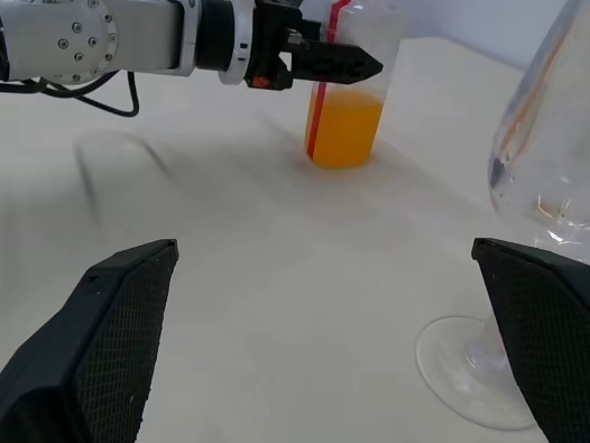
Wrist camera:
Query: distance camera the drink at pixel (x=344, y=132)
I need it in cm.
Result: Depth: 37.2 centimeters.
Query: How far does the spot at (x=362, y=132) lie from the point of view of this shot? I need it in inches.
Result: The depth is 14.9 inches.
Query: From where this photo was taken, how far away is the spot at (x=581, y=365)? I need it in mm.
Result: Around 70 millimeters.
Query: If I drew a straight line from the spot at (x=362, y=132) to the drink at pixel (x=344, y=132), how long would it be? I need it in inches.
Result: Looks like 0.7 inches.
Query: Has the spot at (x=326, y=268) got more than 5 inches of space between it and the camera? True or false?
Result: true
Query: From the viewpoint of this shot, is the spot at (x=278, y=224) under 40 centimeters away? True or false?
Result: true
